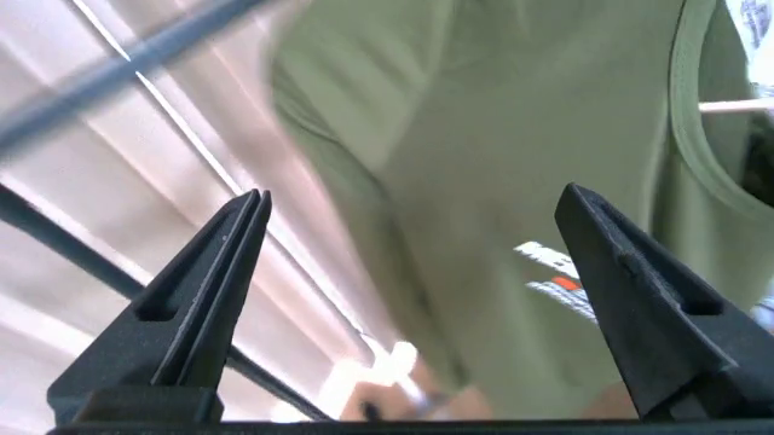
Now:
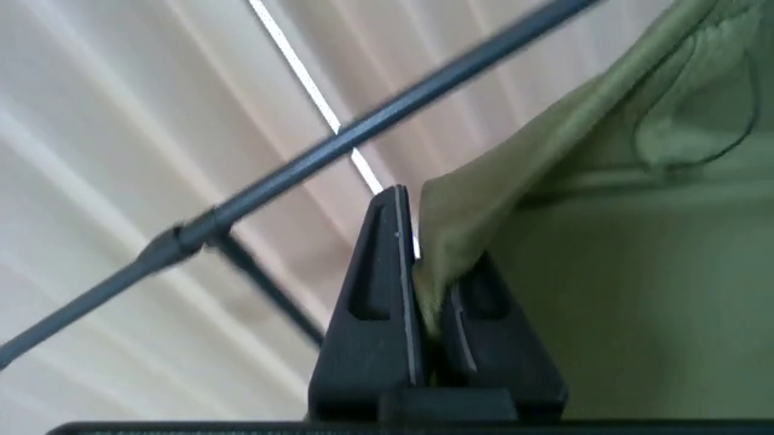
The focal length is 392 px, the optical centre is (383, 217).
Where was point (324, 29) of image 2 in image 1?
out of view
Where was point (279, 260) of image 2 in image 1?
[83, 227]
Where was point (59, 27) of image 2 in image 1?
out of view
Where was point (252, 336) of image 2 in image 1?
[59, 323]
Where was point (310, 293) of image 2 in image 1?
[129, 261]
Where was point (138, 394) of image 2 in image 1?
out of view
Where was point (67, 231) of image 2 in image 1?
out of view
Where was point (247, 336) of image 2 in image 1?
[52, 324]
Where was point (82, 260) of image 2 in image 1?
out of view
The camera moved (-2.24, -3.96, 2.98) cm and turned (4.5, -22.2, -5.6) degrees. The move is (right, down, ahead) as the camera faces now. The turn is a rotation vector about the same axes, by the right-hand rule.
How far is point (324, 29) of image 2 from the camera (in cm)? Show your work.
In image 1: out of view, so can't triangulate
Depth ≈ 50.5 cm
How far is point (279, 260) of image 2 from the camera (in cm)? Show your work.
In image 1: (83, 227)
Lens distortion: small
Corrected for the turn = (83, 227) rotated by (-4.5, 22.2, 5.6) degrees = (275, 236)
Parallax in y = 236 - 260 = -24 px
Pixels from centre = 236 - 217 = 19 px
Depth = (focal length · move down - pixels from centre · move ahead) / parallax = (392 · (-3.96) - 19 · 2.98) / (-24) = (-1552.32 - 56.62) / (-24) = -1608.94 / (-24) = 67.0 cm
